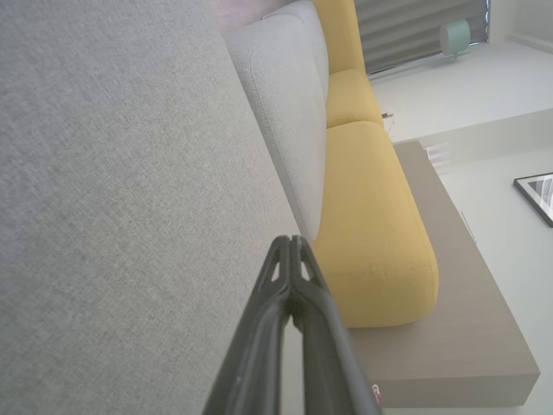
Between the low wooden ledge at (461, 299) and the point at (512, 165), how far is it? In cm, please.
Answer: Roughly 138.3 cm in a straight line.
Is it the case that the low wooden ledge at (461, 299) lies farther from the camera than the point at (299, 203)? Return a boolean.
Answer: true
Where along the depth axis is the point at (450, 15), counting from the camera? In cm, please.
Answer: Roughly 304.9 cm from the viewpoint.
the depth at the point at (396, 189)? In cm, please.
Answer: It's 104.2 cm away.
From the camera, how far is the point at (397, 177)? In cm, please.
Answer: That's 112.8 cm.
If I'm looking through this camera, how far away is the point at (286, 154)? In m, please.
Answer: The depth is 0.670 m.
